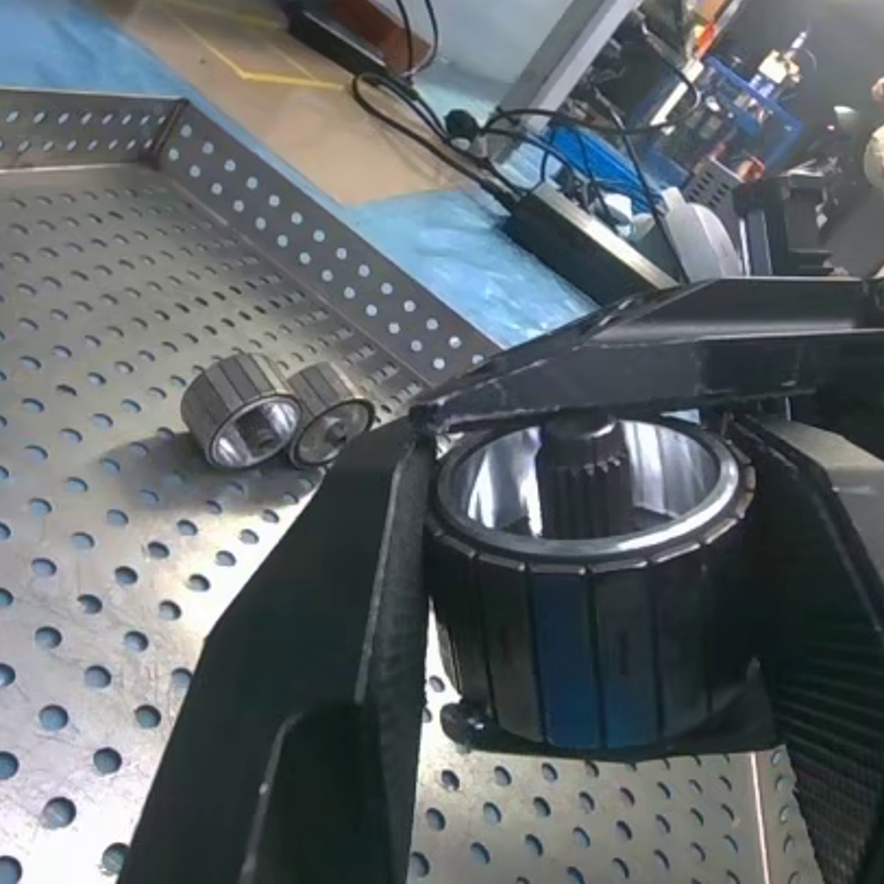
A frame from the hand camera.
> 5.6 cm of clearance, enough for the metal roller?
Yes.
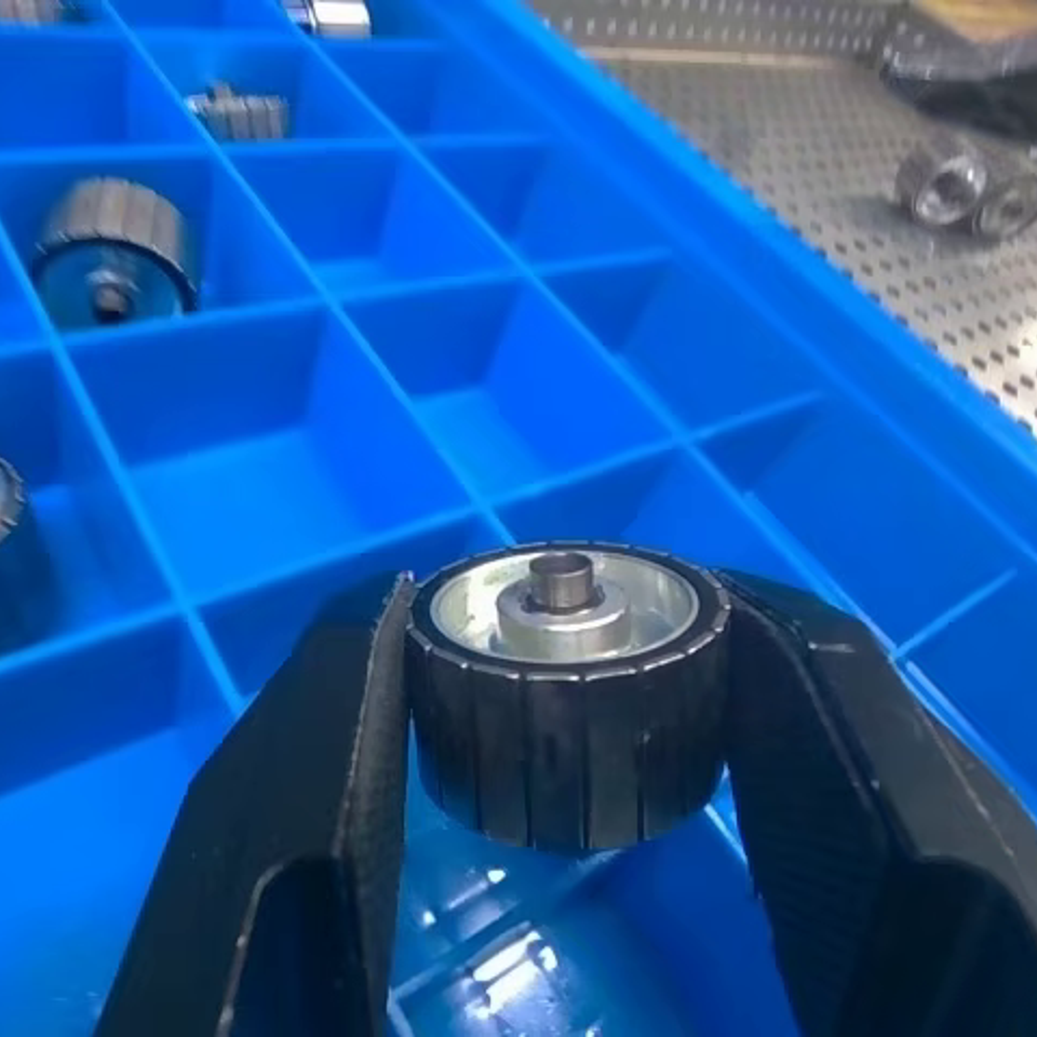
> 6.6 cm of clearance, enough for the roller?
Yes.
